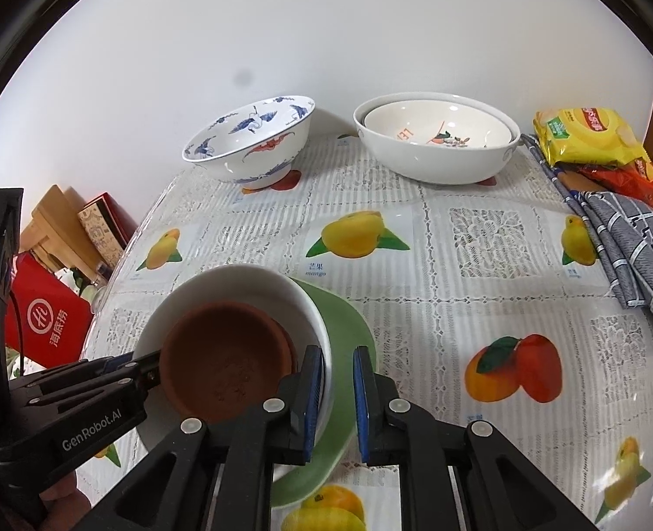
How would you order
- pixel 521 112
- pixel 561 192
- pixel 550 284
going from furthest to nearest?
pixel 521 112 > pixel 561 192 > pixel 550 284

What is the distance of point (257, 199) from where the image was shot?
0.32m

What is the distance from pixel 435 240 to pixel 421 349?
101 millimetres

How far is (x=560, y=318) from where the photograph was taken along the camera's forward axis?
0.503ft

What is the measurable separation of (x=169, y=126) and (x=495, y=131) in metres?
0.53

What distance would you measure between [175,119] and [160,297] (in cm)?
34.4

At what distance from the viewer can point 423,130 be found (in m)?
0.33

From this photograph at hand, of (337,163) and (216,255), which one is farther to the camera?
(337,163)

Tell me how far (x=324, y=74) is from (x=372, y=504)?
0.47 meters

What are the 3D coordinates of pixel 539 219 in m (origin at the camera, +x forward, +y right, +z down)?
(0.215, 0.222, -0.054)

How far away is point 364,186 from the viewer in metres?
0.29

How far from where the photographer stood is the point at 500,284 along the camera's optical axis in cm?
18.6

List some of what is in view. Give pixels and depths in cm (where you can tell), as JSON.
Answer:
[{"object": "brown bowl", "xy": [224, 360], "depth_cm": 13.3}, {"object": "red bag", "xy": [46, 320]}, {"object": "grey checked cloth", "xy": [630, 259]}]

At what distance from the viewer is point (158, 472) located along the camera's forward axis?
0.147 feet

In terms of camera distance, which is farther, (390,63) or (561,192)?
(390,63)

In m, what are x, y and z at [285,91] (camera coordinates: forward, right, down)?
(0.348, -0.065, -0.268)

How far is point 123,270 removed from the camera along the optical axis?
30.5cm

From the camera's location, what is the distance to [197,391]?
0.12 meters
